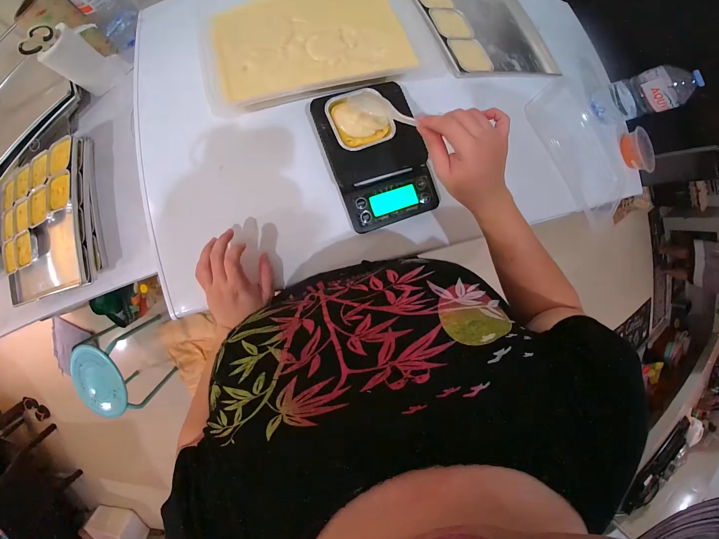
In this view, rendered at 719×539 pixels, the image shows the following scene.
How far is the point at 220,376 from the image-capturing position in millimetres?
232

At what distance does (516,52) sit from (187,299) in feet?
2.433

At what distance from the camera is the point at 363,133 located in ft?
1.129

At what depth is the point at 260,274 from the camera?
0.372 meters

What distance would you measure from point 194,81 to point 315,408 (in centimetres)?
46.7

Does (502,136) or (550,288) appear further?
(550,288)

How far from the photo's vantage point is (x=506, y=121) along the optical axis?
272 mm

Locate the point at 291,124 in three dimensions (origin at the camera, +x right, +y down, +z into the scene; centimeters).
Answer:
(-9.2, -20.3, 38.1)

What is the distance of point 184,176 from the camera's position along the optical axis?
14.18 inches

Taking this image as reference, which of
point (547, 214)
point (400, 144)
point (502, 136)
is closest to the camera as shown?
point (502, 136)

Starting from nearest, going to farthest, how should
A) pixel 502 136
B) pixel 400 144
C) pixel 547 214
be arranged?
pixel 502 136 → pixel 400 144 → pixel 547 214

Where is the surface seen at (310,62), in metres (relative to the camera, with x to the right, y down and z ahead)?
(-0.058, -0.263, 0.317)

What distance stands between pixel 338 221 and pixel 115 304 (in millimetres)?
928

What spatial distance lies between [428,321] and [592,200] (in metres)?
0.527

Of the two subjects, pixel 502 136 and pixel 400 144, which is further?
pixel 400 144

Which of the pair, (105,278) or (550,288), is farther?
(105,278)

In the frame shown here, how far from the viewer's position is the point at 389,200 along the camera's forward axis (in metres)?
0.399

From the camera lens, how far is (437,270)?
10.52 inches

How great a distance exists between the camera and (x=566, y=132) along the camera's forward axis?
0.458 metres

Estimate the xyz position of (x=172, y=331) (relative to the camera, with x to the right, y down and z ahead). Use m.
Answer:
(-0.785, 0.263, 1.092)

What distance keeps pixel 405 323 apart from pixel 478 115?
21.7 cm

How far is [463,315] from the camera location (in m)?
0.224

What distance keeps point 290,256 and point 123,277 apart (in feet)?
1.168
